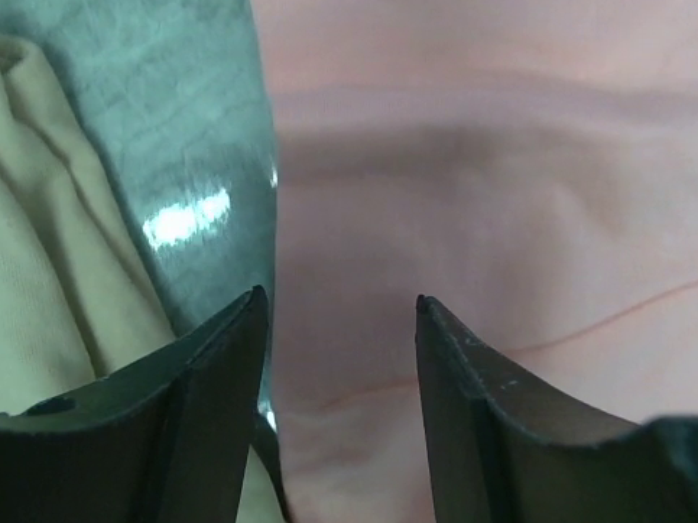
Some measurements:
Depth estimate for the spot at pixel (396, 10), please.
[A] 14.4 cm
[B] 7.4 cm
[A] 14.4 cm
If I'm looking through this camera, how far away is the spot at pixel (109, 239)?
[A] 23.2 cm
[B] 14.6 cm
[B] 14.6 cm
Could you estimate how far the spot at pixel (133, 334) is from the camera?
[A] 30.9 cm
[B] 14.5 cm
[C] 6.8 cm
[B] 14.5 cm
